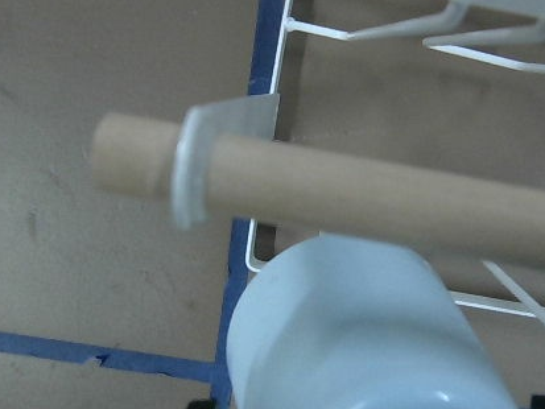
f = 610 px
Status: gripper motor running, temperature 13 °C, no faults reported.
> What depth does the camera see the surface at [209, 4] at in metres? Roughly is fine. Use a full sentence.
Measured from the camera, the surface at [209, 4] is 0.26 m away.
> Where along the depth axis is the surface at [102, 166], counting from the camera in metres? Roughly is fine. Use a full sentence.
The range from the camera to the surface at [102, 166] is 0.10 m.
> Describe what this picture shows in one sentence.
A tan rod with a pale flat piece around it appears above a glossy, rounded pale blue object, with a white wire rack and blue tape on a brown surface behind them.
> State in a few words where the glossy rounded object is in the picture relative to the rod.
below the rod
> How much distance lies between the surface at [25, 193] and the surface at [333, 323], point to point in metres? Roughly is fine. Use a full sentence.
Measured in 3D, the distance from the surface at [25, 193] to the surface at [333, 323] is 0.19 m.
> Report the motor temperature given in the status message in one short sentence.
The motor temperature is 13 °C.
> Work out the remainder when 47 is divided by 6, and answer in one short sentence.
The remainder is 5.
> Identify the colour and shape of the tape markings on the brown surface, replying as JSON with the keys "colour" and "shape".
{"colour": "blue", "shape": "straight strips"}
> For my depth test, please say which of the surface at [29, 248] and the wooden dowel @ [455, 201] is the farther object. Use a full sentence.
Of the surface at [29, 248] and the wooden dowel @ [455, 201], the more remote from the camera is the surface at [29, 248].
